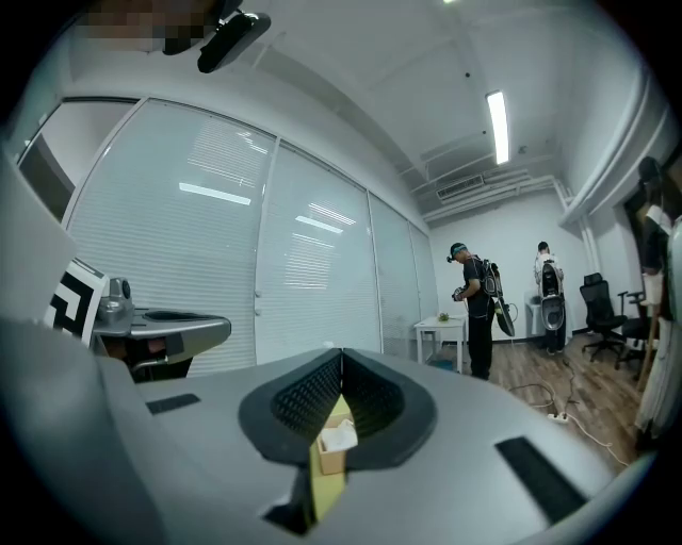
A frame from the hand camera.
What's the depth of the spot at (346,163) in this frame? The photo places the spot at (346,163) at a depth of 155.1 cm.
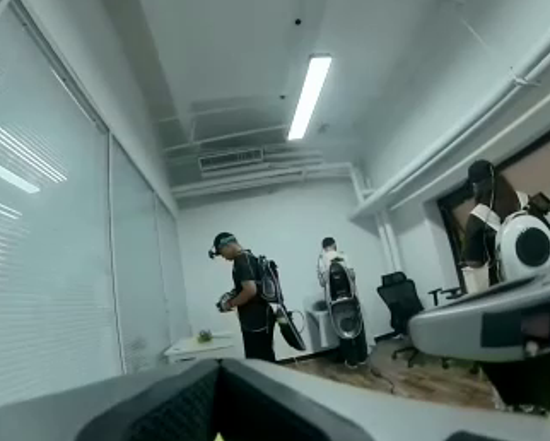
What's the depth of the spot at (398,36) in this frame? The photo places the spot at (398,36) at a depth of 244.7 cm.
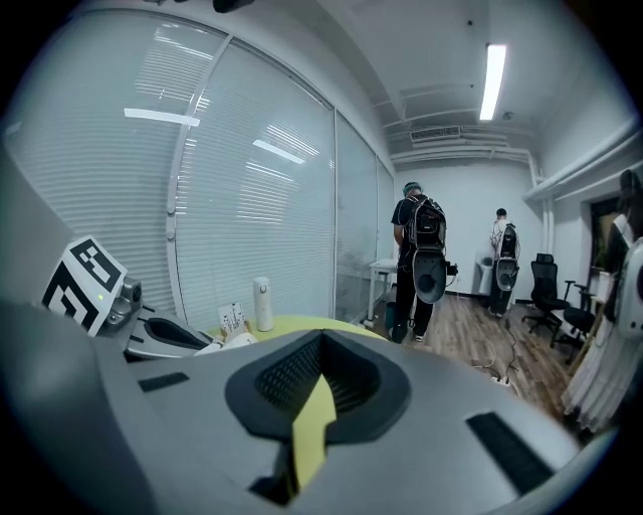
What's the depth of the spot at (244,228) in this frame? The photo places the spot at (244,228) at a depth of 68.5 cm.
